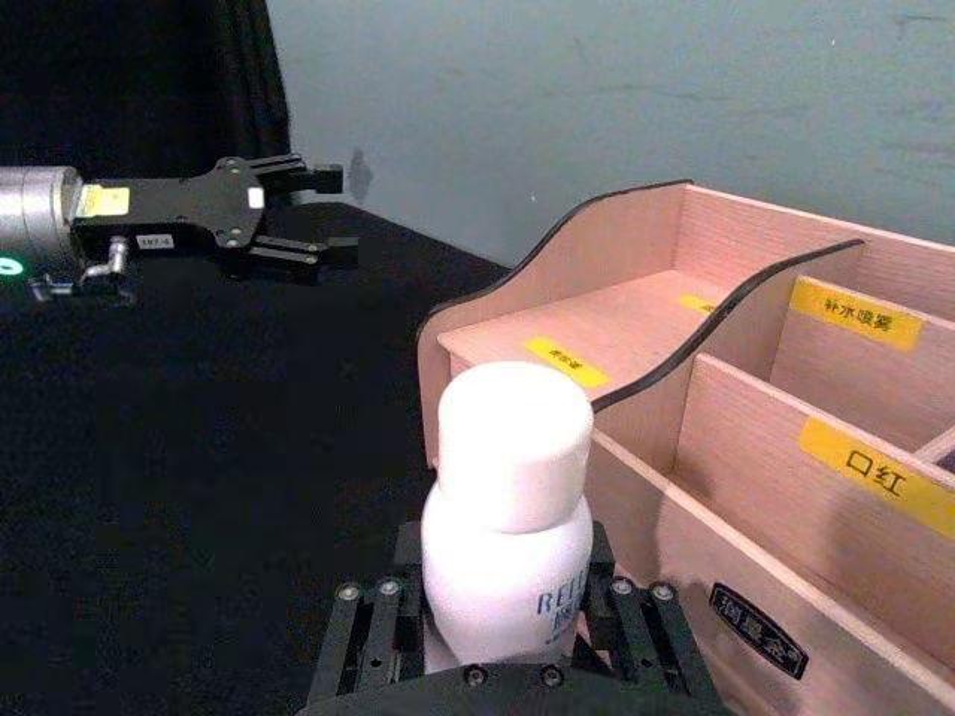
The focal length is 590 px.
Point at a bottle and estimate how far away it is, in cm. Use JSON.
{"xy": [505, 521], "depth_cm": 12.2}
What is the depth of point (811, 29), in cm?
33.8
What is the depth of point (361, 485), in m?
0.327
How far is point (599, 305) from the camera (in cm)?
32.8
